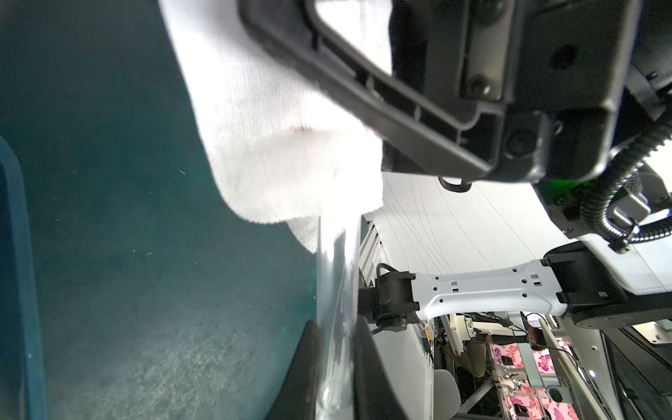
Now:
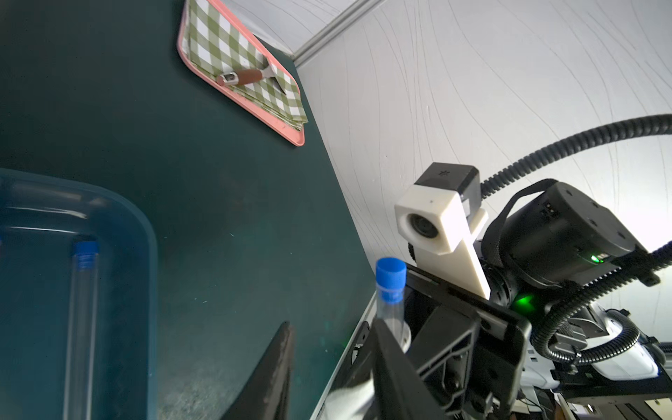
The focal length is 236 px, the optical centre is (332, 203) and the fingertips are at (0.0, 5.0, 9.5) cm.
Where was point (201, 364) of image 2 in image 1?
[153, 326]
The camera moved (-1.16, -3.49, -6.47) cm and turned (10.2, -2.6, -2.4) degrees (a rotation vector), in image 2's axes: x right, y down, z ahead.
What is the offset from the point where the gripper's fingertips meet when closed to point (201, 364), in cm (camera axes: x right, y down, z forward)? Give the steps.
Match in image 1: (153, 326)
Lens distortion: small
Without the rotation = (153, 326) rotated by (-10.2, 2.6, 2.4) degrees = (144, 371)
Shift in x = 144 − 201 = -57 px
Pixels from centre = 144 − 332 = -188 px
Depth = (focal length × move right − pixels from centre × move ahead) / shift = (236 × (-1.16) − (-188) × (-6.47)) / (-57) = (-273.76 − 1216.36) / (-57) = -1490.12 / (-57) = 26.1 cm
Right of the camera ≈ -14.5 cm
Down from the camera ≈ 16.7 cm
Offset = (right, down, depth) − fingertips = (-14.5, 16.7, 26.1) − (0.0, 5.0, 9.5) = (-14.5, 11.7, 16.6) cm
Would the fingertips close on that exact spot? no
